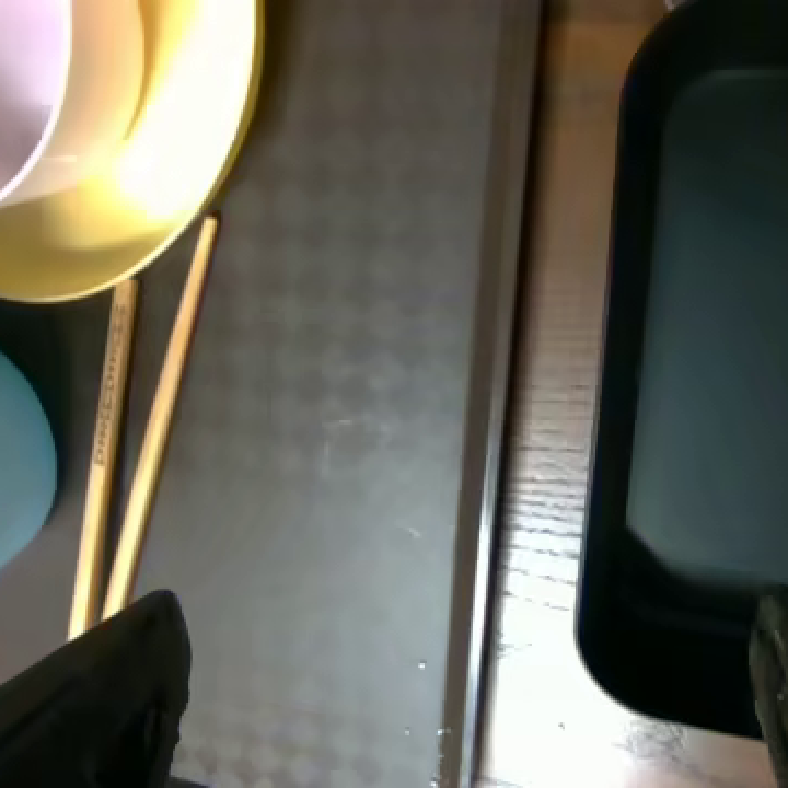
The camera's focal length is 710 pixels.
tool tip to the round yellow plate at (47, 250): 23.8 centimeters
